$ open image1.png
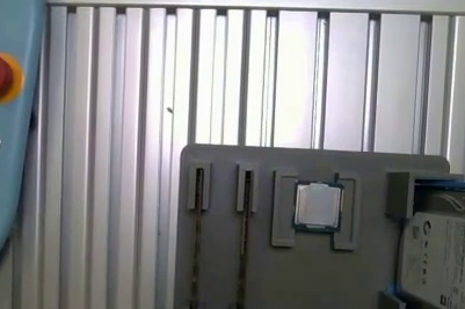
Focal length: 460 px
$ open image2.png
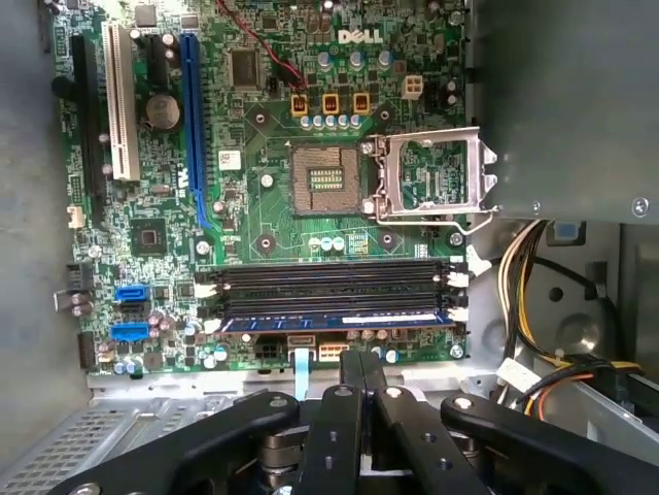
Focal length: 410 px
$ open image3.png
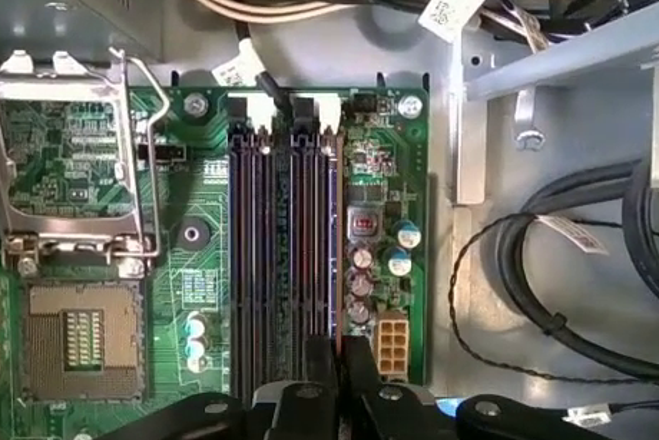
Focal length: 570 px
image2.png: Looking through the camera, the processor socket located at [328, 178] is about 10 in away.
